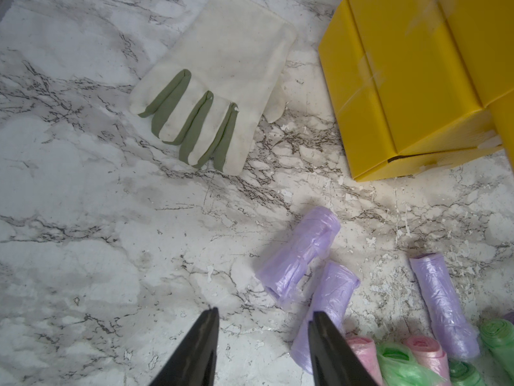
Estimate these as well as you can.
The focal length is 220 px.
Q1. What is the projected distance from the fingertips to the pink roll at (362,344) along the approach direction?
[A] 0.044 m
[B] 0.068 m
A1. B

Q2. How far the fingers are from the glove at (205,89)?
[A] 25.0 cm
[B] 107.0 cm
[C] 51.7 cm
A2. A

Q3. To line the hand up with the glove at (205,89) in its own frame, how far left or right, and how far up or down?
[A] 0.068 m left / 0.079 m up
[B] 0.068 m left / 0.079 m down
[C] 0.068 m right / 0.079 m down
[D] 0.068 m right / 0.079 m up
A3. A

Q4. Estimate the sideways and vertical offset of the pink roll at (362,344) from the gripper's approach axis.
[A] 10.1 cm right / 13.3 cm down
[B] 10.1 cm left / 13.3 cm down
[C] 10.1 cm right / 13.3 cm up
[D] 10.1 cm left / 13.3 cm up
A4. A

